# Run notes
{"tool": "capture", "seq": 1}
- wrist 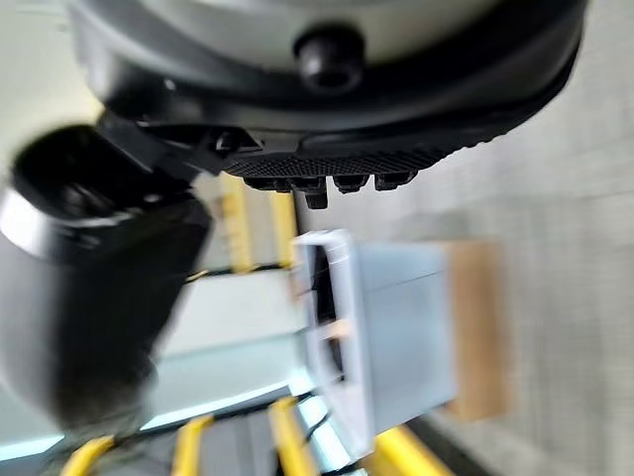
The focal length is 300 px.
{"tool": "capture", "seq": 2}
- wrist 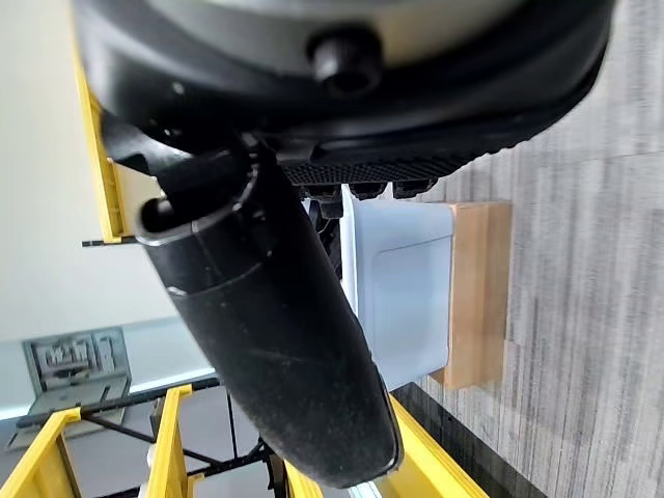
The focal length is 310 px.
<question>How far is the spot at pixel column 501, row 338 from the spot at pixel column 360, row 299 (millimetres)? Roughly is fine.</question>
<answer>Approximately 419 millimetres.</answer>
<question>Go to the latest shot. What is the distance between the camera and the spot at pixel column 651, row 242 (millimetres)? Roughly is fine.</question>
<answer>Approximately 476 millimetres.</answer>
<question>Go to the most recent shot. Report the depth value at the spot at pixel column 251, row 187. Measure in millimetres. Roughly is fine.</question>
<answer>Approximately 59 millimetres.</answer>
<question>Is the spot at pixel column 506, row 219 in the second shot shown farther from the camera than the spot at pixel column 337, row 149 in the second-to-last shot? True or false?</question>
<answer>True.</answer>
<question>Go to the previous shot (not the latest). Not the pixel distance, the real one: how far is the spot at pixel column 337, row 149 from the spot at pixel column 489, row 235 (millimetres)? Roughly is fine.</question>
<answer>Approximately 833 millimetres.</answer>
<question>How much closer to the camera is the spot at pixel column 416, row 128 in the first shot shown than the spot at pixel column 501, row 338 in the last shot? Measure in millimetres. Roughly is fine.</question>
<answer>709 millimetres.</answer>
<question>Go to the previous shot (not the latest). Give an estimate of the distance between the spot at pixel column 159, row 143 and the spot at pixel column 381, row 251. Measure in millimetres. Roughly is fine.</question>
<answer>Approximately 612 millimetres.</answer>
